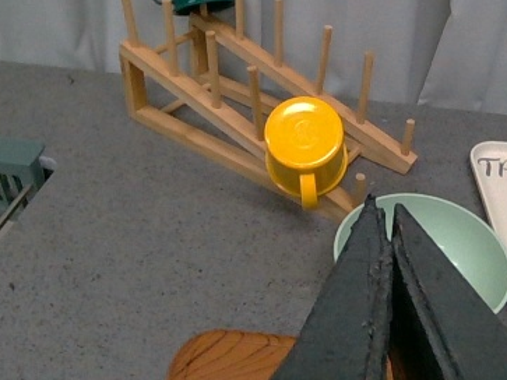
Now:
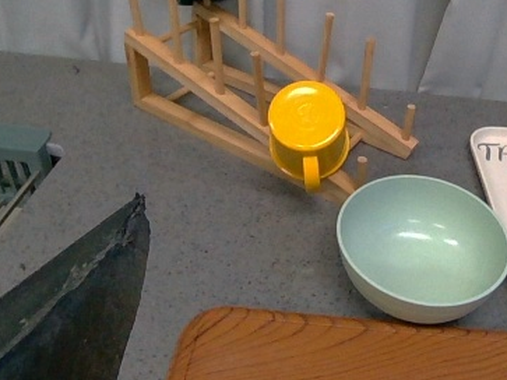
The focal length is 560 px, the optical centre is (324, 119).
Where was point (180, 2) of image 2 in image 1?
[177, 12]
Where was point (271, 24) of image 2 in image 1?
[269, 35]
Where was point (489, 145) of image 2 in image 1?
[490, 161]
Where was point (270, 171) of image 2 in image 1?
[266, 186]
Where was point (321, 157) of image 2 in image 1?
[319, 174]
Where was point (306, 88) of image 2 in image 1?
[303, 104]
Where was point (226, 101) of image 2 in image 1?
[222, 115]
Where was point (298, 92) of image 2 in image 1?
[295, 109]
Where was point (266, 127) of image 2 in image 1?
[262, 143]
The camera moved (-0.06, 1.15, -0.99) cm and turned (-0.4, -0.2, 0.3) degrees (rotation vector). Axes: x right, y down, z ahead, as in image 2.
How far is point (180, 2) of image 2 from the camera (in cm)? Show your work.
Same point in image 1: (177, 12)
Lens distortion: small
Without the rotation = (177, 12) rotated by (0.4, 0.2, -0.3) degrees = (178, 9)
Disparity in y = 9 − 2 = 7 px, too small to triangulate
Estimated depth ≈ 66.3 cm
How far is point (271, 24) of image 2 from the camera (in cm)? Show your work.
Same point in image 1: (269, 35)
Lens distortion: small
Without the rotation = (269, 35) rotated by (0.4, 0.2, -0.3) degrees = (270, 31)
Disparity in y = 31 − 24 = 7 px, too small to triangulate
Estimated depth ≈ 70.2 cm
